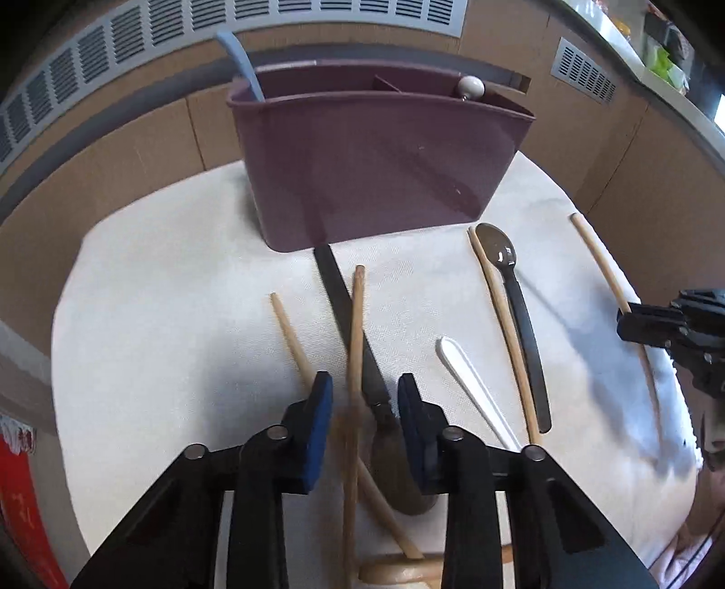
Q1. Where in the image can you see the white plastic spoon? Write "null" for anything that's not in the picture.
A1. [471, 385]

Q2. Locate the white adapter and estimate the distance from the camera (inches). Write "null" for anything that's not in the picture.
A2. null

Q3. What's the camera depth reading for the maroon utensil caddy seen at [376, 154]? Measure in inches. Write "null" for anything that's not in the picture.
A3. 5.2in

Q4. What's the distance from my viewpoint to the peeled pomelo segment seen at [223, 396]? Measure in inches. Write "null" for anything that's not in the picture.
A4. null

